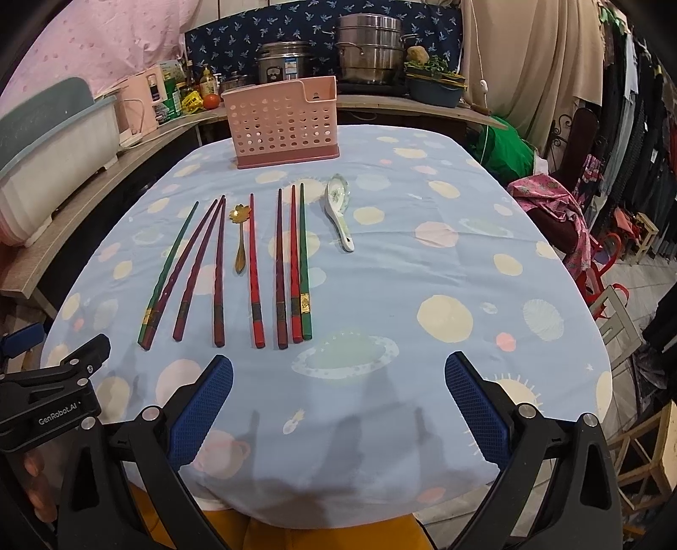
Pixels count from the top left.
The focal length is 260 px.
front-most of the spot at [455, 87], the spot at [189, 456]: the spot at [189, 456]
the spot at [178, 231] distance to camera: 298 mm
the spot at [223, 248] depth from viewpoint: 268 mm
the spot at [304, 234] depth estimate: 273 mm
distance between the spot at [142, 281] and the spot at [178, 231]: 90 mm
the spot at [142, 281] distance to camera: 239 mm
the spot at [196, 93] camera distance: 828 mm
